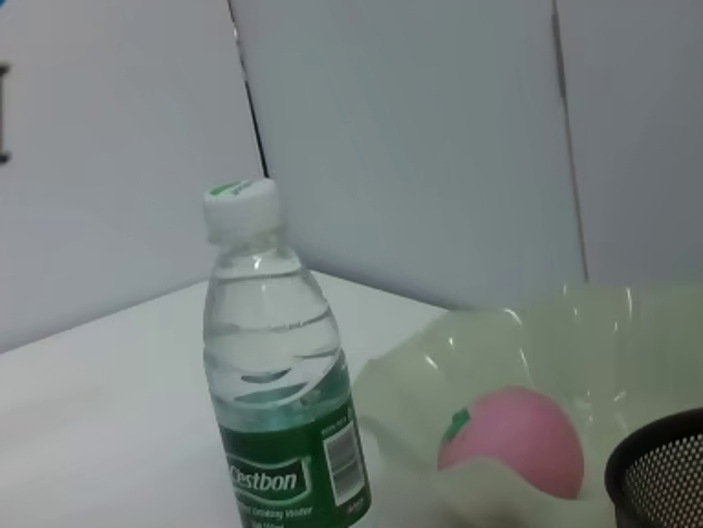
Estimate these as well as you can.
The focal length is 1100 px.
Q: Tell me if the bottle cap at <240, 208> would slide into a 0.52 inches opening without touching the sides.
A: no
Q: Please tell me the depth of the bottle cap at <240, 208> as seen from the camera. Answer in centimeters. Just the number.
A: 44
